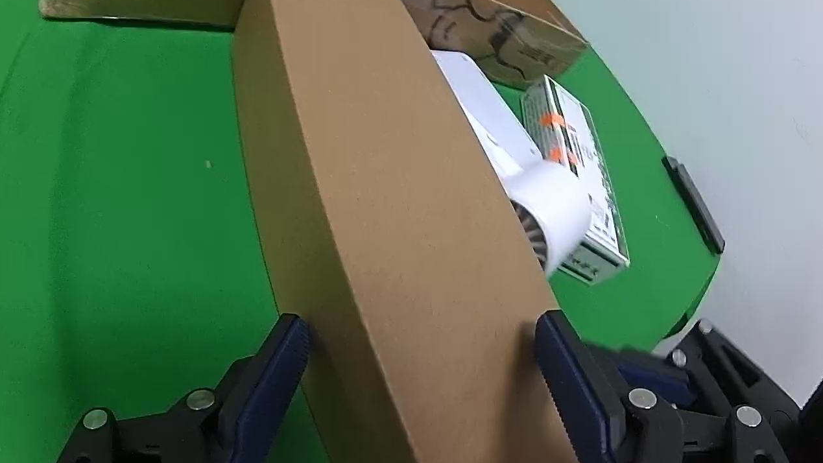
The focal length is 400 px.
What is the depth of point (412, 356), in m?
0.103
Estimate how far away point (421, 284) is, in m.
0.118
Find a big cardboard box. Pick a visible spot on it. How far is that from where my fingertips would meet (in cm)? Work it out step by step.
Where the fingertips would meet: pixel (426, 314), depth ≈ 13.1 cm
Big cardboard box: pixel (394, 241), depth ≈ 12.2 cm
Forward = object depth − fingertip depth = 12.2 − 13.1 = -0.9 cm
Right of the fingertips ≈ -1.0 cm
Down from the fingertips ≈ -2.6 cm
Distance = √(forward² + right² + down²) = √((-0.9)² + (-1.0)² + (-2.6)²) = 2.9 cm
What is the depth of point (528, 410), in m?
0.109
